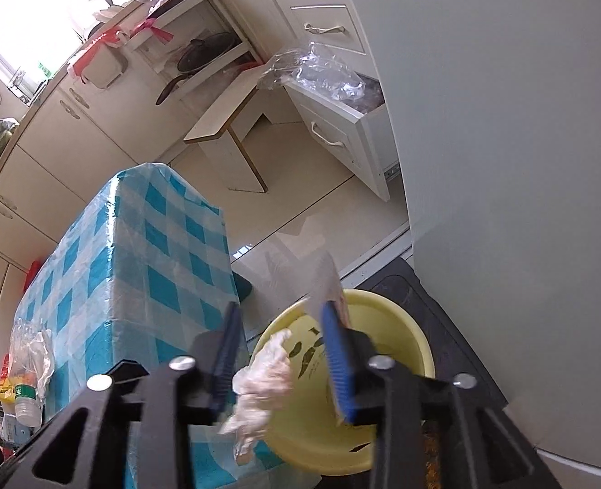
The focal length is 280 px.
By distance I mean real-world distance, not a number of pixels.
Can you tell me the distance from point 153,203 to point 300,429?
0.449 m

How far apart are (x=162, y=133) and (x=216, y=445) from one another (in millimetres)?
1312

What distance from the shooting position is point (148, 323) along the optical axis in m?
0.261

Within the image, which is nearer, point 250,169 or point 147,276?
point 147,276

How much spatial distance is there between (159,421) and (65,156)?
58.80 inches

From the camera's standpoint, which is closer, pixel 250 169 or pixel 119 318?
pixel 119 318

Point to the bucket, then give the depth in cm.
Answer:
(414,347), 27.4 cm

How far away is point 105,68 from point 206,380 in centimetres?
122.7

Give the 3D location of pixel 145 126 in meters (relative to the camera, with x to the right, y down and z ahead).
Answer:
(-0.718, -0.555, 1.082)

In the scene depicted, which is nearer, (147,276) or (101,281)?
(101,281)

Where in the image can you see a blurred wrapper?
(325, 279)

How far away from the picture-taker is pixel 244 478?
0.202m

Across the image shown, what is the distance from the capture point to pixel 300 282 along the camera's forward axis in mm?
659

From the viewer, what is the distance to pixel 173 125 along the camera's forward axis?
3.775 feet

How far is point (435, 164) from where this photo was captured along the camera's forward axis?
19.6 centimetres

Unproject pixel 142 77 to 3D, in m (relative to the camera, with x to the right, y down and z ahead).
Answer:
(-0.674, -0.727, 0.913)

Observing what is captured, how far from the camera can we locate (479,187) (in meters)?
0.161

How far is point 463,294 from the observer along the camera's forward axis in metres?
0.302

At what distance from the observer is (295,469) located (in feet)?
0.908
